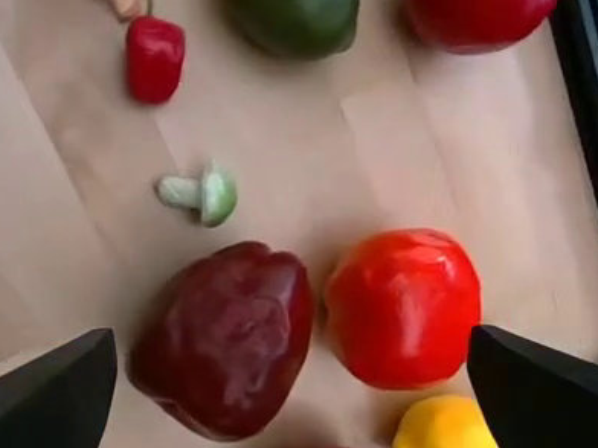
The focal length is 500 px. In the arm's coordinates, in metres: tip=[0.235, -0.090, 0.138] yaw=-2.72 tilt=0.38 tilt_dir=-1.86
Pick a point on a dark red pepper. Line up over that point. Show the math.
Dark red pepper: at (220, 340)
Going straight down, the gripper lands at: (209, 302)
Gap right in the image ≈ 0.004 m
Gap up in the image ≈ -0.014 m
Image right, in the arm's axes = (cos(yaw), sin(yaw)) = (cos(-2.72), sin(-2.72)) = (-0.912, -0.409)
Image up, in the arm's axes = (-sin(yaw), cos(yaw)) = (0.409, -0.912)
Move = gap right · image right + gap up · image up = 0.004 · (-0.912, -0.409) + (-0.014) · (0.409, -0.912) = (-0.009, 0.011) m
New position = tip + move = (0.235, -0.090) + (-0.009, 0.011) = (0.226, -0.079) m
Distance to move = √((-0.009)² + 0.011²) = 0.014 m
Lined up before the move (within 0.02 m)? 0.014 < 0.02, so yes
